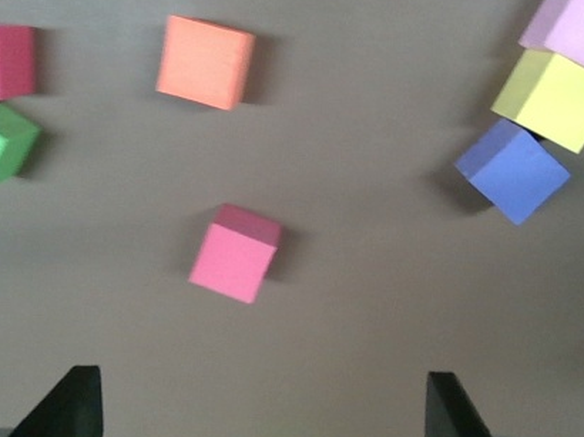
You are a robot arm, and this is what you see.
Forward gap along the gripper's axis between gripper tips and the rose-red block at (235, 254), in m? 0.317
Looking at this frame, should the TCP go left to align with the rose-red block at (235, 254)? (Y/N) Y
